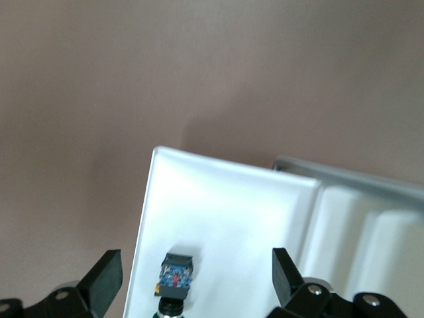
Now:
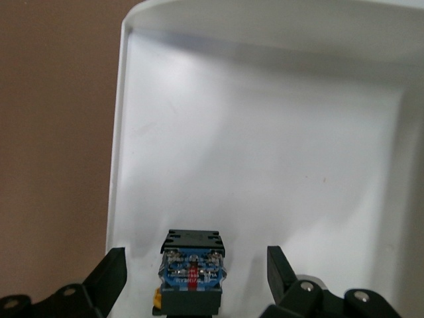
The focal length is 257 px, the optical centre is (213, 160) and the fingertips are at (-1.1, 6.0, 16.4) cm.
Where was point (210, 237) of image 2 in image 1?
[187, 260]
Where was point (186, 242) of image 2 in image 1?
[174, 262]
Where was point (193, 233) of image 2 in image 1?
[179, 256]
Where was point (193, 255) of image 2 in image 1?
[177, 269]
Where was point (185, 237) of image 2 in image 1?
[174, 258]
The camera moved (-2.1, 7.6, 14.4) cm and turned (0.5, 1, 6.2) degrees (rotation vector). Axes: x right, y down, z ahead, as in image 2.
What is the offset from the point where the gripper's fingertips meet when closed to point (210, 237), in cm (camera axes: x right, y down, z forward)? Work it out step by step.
In image 1: (187, 260)
Lens distortion: small
With the camera's turn undone = (187, 260) rotated by (-0.5, -1, -6.2) degrees = (194, 265)
Shift in y = 265 - 237 = 28 px
Pixels from centre = 265 - 160 = 105 px
Depth = (focal length * move down - pixels from centre * move ahead) / shift = (257 * 7.6 - 105 * 14.4) / 28 = (1953.2 - 1512) / 28 = 441.2 / 28 = 15.8 cm
Right of the camera = (x - centre x) * depth / focal length = (210 - 213) * 15.8 / 257 = -0.2 cm
Down from the camera = (y - centre y) * depth / focal length = (237 - 160) * 15.8 / 257 = 4.7 cm
Offset = (right, down, depth) - fingertips = (-0.2, 4.7, 15.8) - (-1.1, 6.0, 16.4) = (0.9, -1.3, -0.6) cm
Between the fingers? maybe
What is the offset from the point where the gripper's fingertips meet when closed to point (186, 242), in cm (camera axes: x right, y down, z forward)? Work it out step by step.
In image 1: (174, 262)
Lens distortion: small
With the camera's turn undone = (174, 262) rotated by (-0.5, -1, -6.2) degrees = (181, 269)
Shift in y = 269 - 242 = 27 px
Pixels from centre = 269 - 160 = 109 px
Depth = (focal length * move down - pixels from centre * move ahead) / shift = (257 * 7.6 - 109 * 14.4) / 27 = (1953.2 - 1569.6) / 27 = 383.6 / 27 = 14.2 cm
Right of the camera = (x - centre x) * depth / focal length = (186 - 213) * 14.2 / 257 = -1.5 cm
Down from the camera = (y - centre y) * depth / focal length = (242 - 160) * 14.2 / 257 = 4.5 cm
Offset = (right, down, depth) - fingertips = (-1.5, 4.5, 14.2) - (-1.1, 6.0, 16.4) = (-0.4, -1.5, -2.2) cm
Between the fingers? maybe
